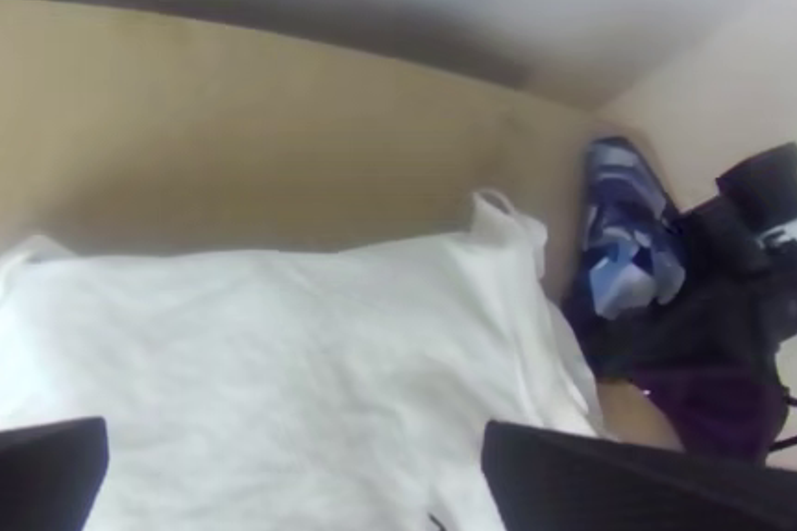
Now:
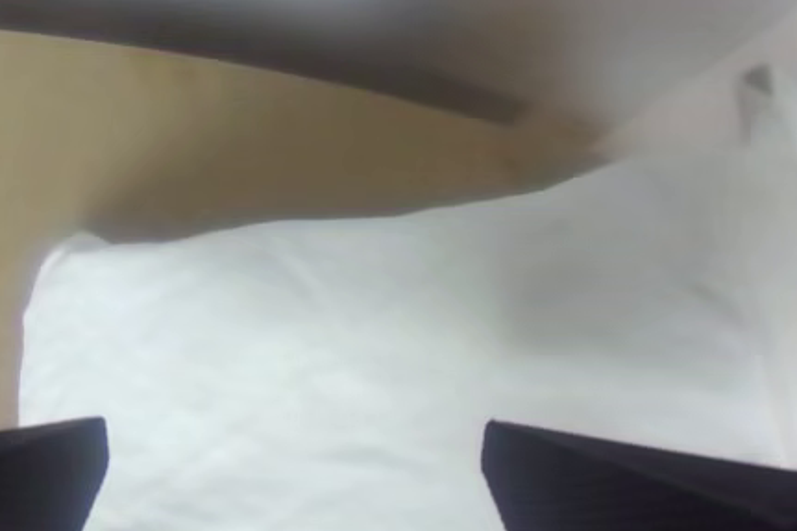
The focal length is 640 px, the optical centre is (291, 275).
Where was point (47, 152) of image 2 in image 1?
[26, 127]
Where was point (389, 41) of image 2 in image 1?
[385, 10]
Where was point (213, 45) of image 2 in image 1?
[204, 16]
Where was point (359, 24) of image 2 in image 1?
out of view
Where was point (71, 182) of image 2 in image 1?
[51, 158]
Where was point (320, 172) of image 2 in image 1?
[317, 143]
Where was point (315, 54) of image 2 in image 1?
[309, 24]
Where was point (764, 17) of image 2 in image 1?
out of view
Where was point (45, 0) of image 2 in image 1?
out of view
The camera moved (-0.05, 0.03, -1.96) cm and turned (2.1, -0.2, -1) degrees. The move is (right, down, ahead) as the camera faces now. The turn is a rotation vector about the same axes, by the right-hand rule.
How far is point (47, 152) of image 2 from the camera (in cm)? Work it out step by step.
Same point in image 1: (26, 127)
Lens distortion: too large to triangulate
Estimated depth: about 29.4 cm
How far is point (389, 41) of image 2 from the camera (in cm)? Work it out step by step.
Same point in image 1: (385, 10)
Lens distortion: too large to triangulate
Estimated depth: about 66.3 cm
